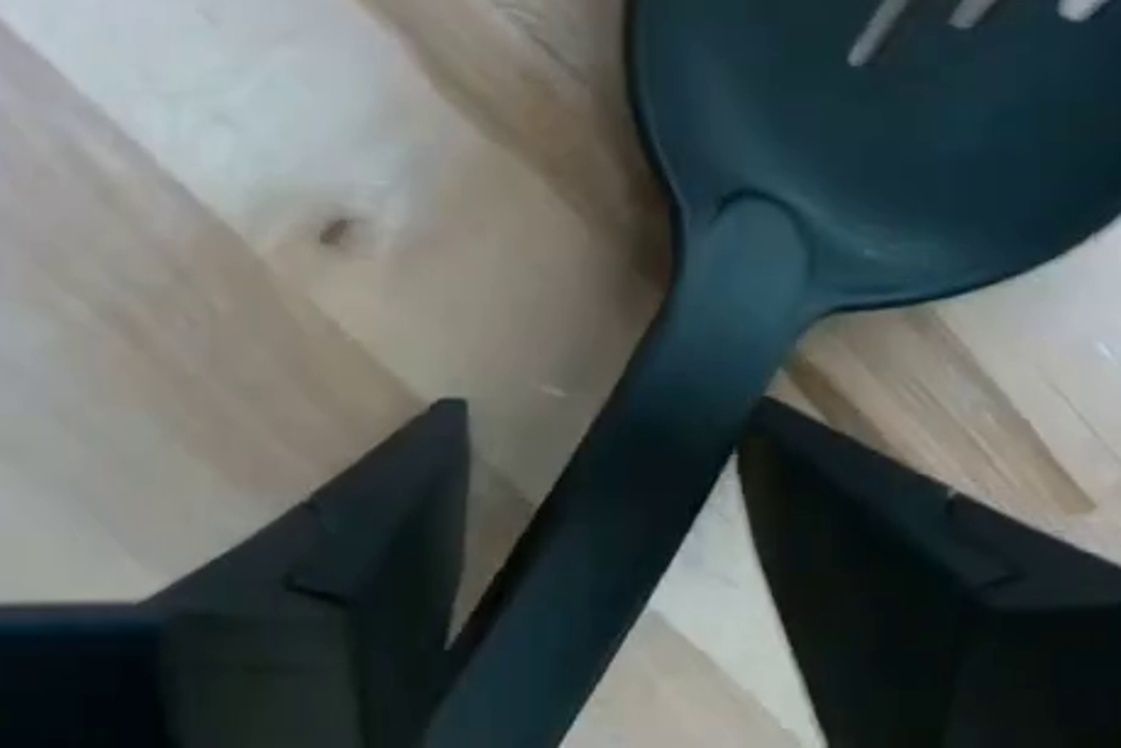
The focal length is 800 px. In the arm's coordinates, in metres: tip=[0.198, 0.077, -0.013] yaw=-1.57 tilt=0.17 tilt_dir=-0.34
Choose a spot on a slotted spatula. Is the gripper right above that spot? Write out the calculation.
Slotted spatula: pixel (621, 480)
Spot straight below the gripper: (621, 437)
Offset right in the image: about -0.002 m
Offset up in the image: about -0.001 m
Image right, in the arm's axes = (cos(yaw), sin(yaw)) = (cos(-1.57), sin(-1.57)) = (0.001, -1.000)
Image up, in the arm's axes = (-sin(yaw), cos(yaw)) = (1.000, 0.001)
Move = offset right * image right + offset up * image up = -0.002 * (0.001, -1.000) + (-0.001) * (1.000, 0.001) = (-0.001, 0.002) m
Goal = tip + move = (0.198, 0.077) + (-0.001, 0.002) = (0.197, 0.079) m
Distance to move = sqrt((-0.001)^2 + 0.002^2) = 0.002 m
Lined up (within 0.02 m)? 0.002 < 0.02, so yes
